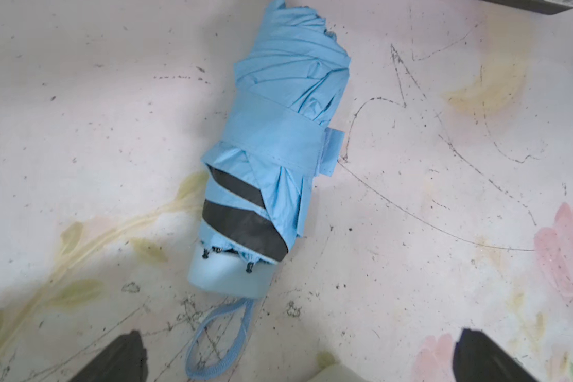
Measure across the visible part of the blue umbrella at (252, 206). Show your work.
Actual size ≈ 23.1 cm
Edges: (192, 378), (320, 17)
Size in the image = √((320 − 192)² + (378 − 17)²) = 383 px
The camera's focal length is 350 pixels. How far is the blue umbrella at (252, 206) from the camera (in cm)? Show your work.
Distance = focal length × actual size ÷ size in the image = 350 × 23.1 ÷ 383 = 21.1 cm
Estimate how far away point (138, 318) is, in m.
0.217
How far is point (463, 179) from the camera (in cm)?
32.0
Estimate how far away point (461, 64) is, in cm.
31.8
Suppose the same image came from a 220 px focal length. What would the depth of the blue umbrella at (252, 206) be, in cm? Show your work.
Distance = focal length × actual size ÷ size in the image = 220 × 23.1 ÷ 383 = 13.3 cm
